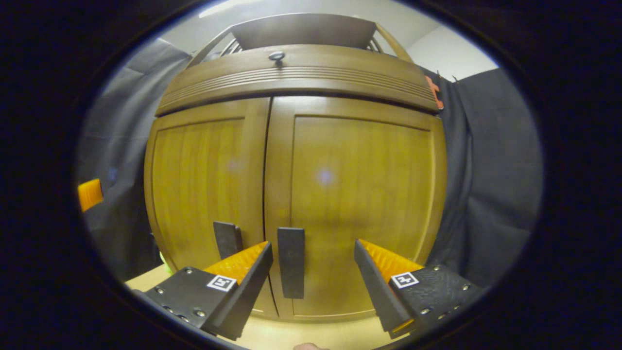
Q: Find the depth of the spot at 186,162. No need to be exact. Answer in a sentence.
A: The spot at 186,162 has a depth from the camera of 185 millimetres.
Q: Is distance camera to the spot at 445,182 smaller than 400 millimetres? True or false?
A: True.
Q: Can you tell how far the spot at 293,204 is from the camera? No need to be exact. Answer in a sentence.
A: The distance from the camera to the spot at 293,204 is 191 millimetres.
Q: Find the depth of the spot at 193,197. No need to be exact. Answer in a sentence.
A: The range from the camera to the spot at 193,197 is 188 millimetres.
